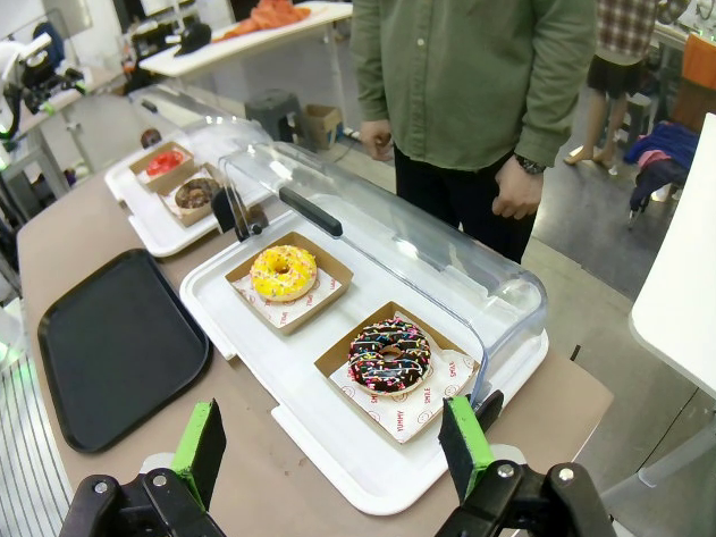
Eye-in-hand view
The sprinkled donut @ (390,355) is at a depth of 45 cm.
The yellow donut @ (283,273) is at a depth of 58 cm.
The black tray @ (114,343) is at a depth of 55 cm.
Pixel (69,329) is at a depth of 58 cm.
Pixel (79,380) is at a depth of 51 cm.
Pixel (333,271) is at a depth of 58 cm.
